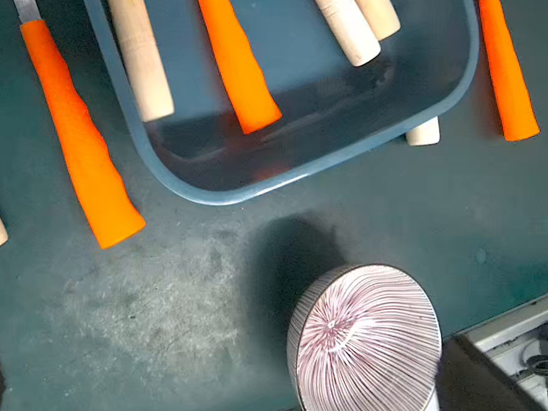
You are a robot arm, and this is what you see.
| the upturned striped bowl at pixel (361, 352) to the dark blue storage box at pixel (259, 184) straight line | 7.0 in. |
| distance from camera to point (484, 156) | 16.4 in. |
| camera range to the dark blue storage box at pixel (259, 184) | 9.4 in. |
